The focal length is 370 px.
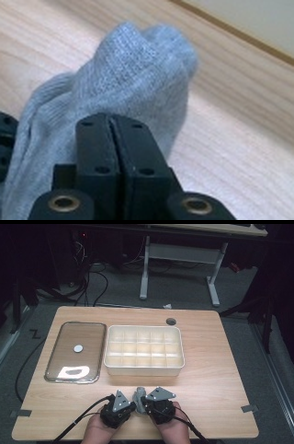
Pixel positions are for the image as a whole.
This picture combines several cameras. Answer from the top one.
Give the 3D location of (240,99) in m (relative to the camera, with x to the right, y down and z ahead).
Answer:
(0.039, -0.004, 0.171)

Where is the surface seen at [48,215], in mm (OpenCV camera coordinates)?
(-17, 18, 61)

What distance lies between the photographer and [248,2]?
17.3cm

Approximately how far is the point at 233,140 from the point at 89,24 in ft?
0.286

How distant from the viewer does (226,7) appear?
18.1cm

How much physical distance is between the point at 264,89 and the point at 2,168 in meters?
0.119

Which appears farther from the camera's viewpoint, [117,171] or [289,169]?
[289,169]

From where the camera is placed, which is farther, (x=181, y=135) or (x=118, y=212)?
(x=181, y=135)

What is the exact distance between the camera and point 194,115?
16.3 centimetres

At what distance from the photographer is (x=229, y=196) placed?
144mm

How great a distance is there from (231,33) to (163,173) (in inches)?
5.26

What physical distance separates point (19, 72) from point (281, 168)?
11.6cm

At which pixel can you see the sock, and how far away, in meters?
(118, 72), 0.091 meters

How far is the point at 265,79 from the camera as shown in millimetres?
179

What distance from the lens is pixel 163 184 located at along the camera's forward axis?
7.2 cm

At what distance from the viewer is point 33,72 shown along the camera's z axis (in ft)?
0.537

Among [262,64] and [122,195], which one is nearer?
[122,195]

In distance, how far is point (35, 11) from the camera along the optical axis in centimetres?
18.5
